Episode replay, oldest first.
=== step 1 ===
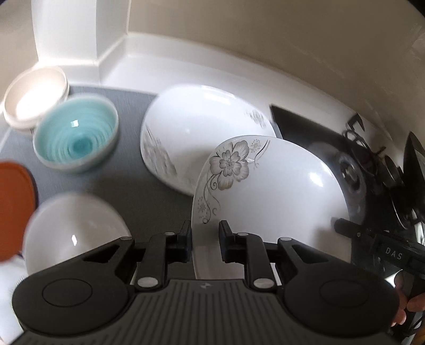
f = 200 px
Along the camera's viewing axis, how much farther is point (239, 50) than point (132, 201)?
around 161 millimeters
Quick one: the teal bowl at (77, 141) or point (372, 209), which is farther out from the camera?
point (372, 209)
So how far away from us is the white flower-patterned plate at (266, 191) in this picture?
around 202 millimeters
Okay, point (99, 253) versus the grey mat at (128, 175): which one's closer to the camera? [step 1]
point (99, 253)
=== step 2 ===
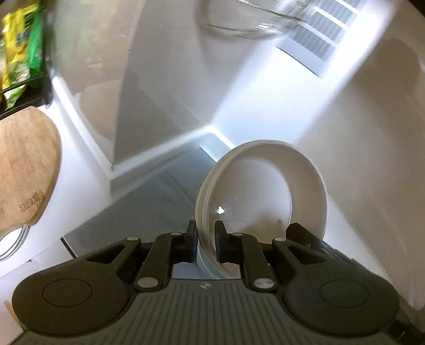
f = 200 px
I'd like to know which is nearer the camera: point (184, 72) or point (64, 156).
point (184, 72)
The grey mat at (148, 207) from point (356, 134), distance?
around 467 millimeters
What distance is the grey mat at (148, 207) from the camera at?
around 294 millimeters
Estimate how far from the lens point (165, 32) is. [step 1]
around 341 millimeters
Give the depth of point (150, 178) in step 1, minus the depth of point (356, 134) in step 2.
-128 millimeters
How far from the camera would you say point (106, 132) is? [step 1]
around 245 millimeters
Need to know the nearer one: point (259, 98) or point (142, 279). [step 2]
point (142, 279)
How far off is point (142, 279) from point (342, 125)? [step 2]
around 490 millimeters
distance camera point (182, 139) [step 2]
around 349 millimeters
